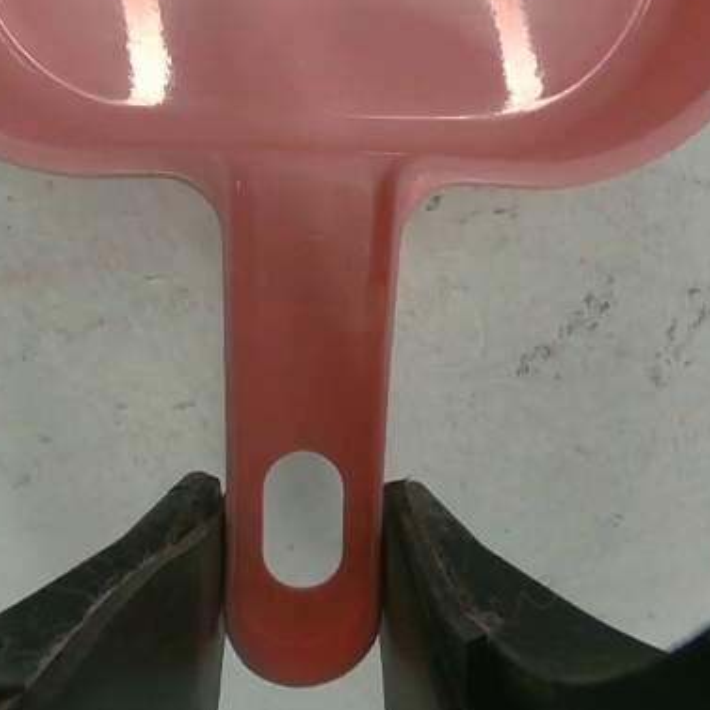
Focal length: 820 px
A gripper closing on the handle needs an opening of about 0.024 m.
